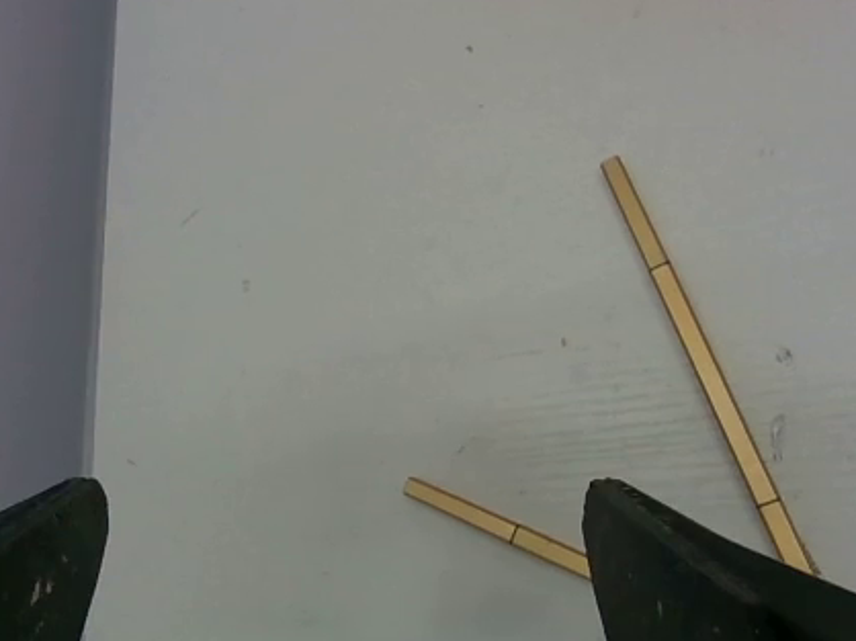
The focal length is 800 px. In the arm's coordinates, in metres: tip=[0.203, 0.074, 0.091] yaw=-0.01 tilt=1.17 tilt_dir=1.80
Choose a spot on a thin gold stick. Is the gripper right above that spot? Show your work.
Thin gold stick: at (691, 334)
Where the gripper would land: (515, 526)
Offset right in the picture: about 0.053 m
Offset up in the picture: about 0.050 m
Picture right, in the arm's axes = (cos(yaw), sin(yaw)) = (cos(-0.01), sin(-0.01)) = (1.000, -0.010)
Picture up, in the arm's axes = (-sin(yaw), cos(yaw)) = (0.010, 1.000)
Move = offset right * picture right + offset up * picture up = 0.053 * (1.000, -0.010) + 0.050 * (0.010, 1.000) = (0.053, 0.049) m
Goal = tip + move = (0.203, 0.074) + (0.053, 0.049) = (0.256, 0.123) m
Length of the move = sqrt(0.053^2 + 0.049^2) = 0.072 m
Lined up (within 0.02 m)? 0.072 >= 0.02, so no
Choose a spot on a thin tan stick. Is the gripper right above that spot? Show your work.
Thin tan stick: at (492, 523)
Where the gripper would land: (515, 526)
Offset right in the picture: about -0.006 m
Offset up in the picture: about 0.001 m
Picture right, in the arm's axes = (cos(yaw), sin(yaw)) = (cos(-0.01), sin(-0.01)) = (1.000, -0.010)
Picture up, in the arm's axes = (-sin(yaw), cos(yaw)) = (0.010, 1.000)
Move = offset right * picture right + offset up * picture up = -0.006 * (1.000, -0.010) + 0.001 * (0.010, 1.000) = (-0.006, 0.001) m
Goal = tip + move = (0.203, 0.074) + (-0.006, 0.001) = (0.197, 0.075) m
Length of the move = sqrt((-0.006)^2 + 0.001^2) = 0.006 m
Lined up (within 0.02 m)? 0.006 < 0.02, so yes
